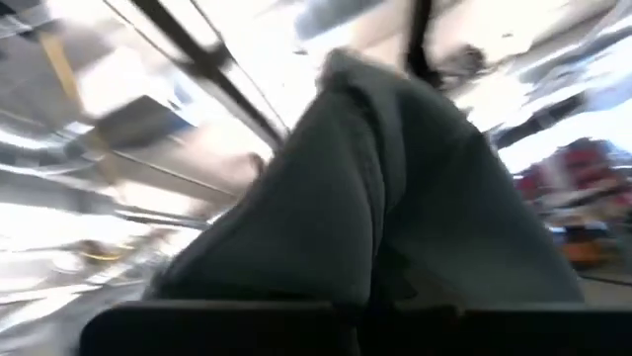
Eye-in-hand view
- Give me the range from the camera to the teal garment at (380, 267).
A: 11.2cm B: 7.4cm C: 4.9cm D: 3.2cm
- B: 7.4cm
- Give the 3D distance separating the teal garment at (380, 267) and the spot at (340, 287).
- 1.3cm
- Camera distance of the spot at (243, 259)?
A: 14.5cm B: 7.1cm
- B: 7.1cm
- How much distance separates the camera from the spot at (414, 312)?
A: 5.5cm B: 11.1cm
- A: 5.5cm
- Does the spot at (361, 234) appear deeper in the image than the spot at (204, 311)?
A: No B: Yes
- B: Yes
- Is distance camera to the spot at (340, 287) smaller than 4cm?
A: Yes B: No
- B: No
